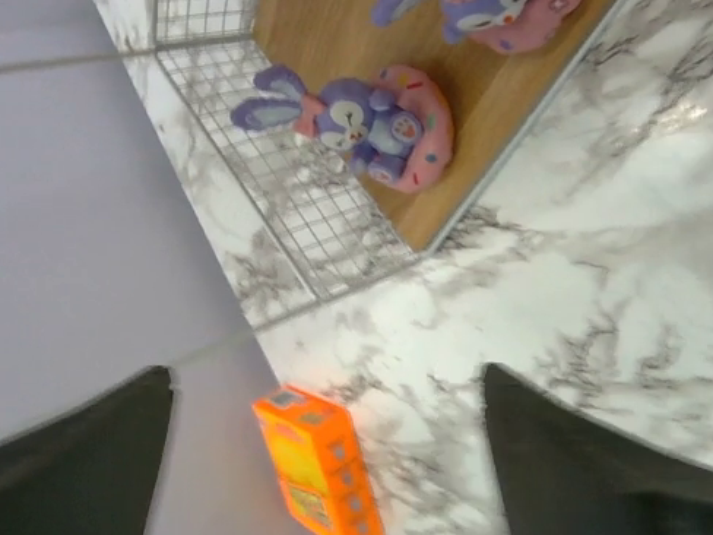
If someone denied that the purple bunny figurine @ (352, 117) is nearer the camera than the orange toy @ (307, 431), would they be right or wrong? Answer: Wrong.
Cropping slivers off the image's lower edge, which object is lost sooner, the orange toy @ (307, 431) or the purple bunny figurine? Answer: The orange toy.
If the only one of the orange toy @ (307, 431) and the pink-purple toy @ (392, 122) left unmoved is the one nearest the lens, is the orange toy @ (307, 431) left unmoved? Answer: No.
